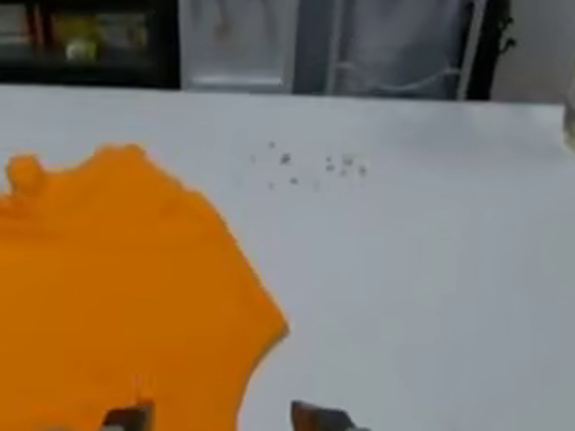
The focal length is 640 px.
### Give me the range from the camera to point (379, 414). Give it in m. Leave out the unit.
0.341

### depth from camera for point (250, 381)
Give it in m. Leave out the unit.
0.354

### Roughly how far is point (379, 414) from point (349, 88) in the actual scene in m? Leave out the unit.
1.663

